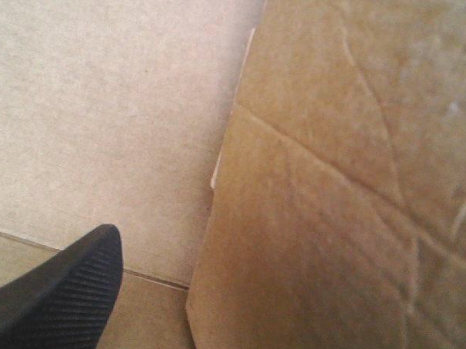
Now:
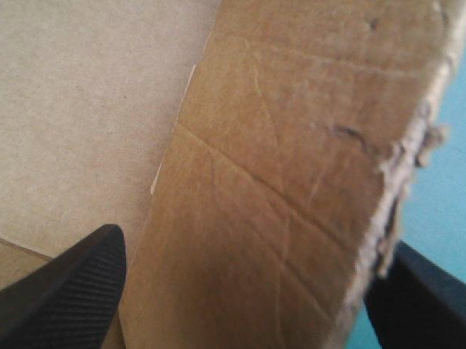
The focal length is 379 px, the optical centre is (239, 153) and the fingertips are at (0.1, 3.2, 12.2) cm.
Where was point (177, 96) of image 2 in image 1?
[226, 68]
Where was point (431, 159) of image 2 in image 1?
out of view
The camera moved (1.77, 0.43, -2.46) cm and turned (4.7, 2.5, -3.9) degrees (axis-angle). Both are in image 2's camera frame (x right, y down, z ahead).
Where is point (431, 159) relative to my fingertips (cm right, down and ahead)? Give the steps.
Same point in image 1: out of view, so can't triangulate
Depth ~ 18.1 cm
Right of the camera = (x - centre x) * depth / focal length = (431 - 239) * 18.1 / 379 = 9.2 cm
Down from the camera = (y - centre y) * depth / focal length = (159 - 153) * 18.1 / 379 = 0.3 cm
Offset = (right, down, depth) - fingertips = (9.2, 0.3, 18.1) - (0.1, 3.2, 12.2) = (9.1, -2.9, 5.9) cm
Is that point where the fingertips would close? no
